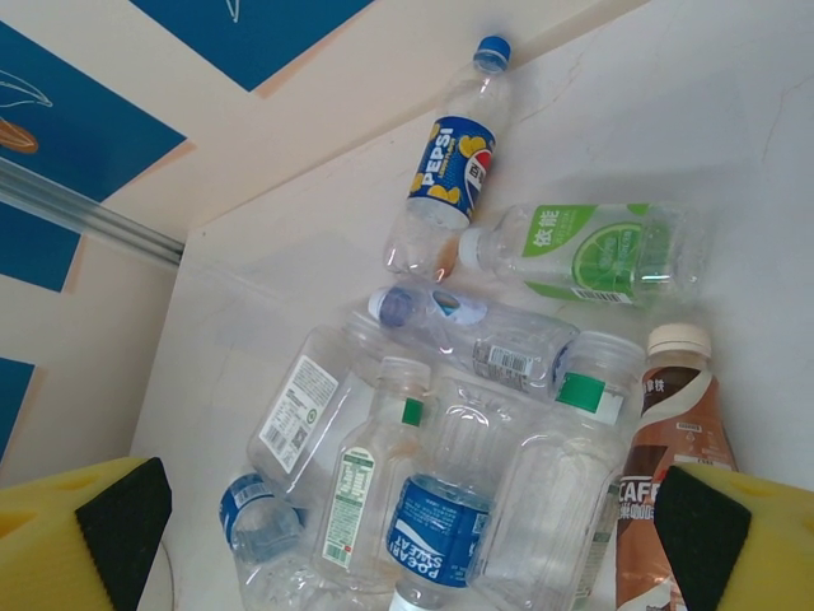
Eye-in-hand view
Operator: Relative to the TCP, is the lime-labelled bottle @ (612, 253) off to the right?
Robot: yes
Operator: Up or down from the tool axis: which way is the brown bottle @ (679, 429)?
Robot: down
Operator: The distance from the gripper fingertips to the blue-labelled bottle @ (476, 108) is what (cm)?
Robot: roughly 38.5 centimeters
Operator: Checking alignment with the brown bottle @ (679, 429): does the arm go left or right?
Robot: right
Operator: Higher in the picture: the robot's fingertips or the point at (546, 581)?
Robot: the robot's fingertips
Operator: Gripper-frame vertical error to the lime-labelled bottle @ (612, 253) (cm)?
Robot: down 3.2 centimeters
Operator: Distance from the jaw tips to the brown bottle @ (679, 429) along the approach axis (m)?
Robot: roughly 0.127 meters
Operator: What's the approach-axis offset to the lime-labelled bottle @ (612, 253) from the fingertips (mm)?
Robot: roughly 206 millimeters
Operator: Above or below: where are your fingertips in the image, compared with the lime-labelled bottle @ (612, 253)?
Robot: below
